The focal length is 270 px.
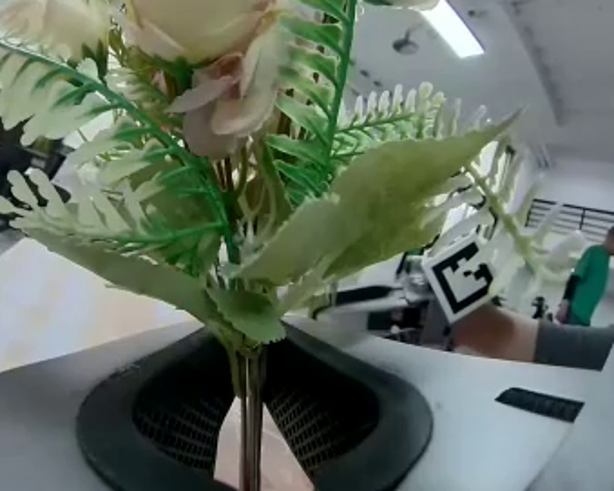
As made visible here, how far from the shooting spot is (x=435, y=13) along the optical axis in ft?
4.412

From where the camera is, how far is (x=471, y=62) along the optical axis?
2.082 metres

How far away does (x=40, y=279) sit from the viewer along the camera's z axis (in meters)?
0.281

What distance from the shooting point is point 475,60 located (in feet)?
6.689

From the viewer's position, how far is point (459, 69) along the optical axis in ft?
7.402

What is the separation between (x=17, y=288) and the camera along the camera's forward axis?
235 millimetres
